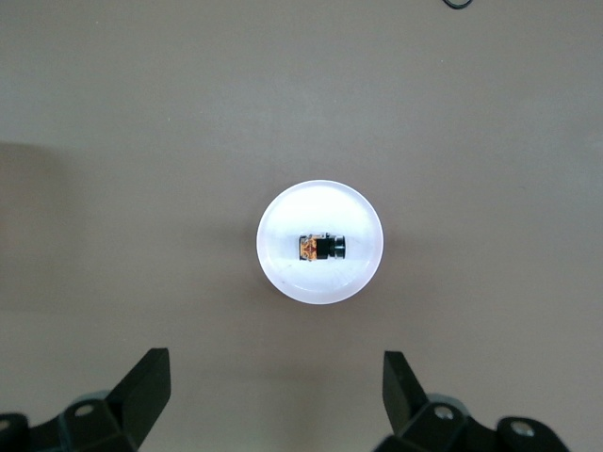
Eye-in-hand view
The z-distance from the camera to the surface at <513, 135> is 527 millimeters.
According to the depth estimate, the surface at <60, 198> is 545 millimeters from the camera.
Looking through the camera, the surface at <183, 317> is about 572 millimeters away.
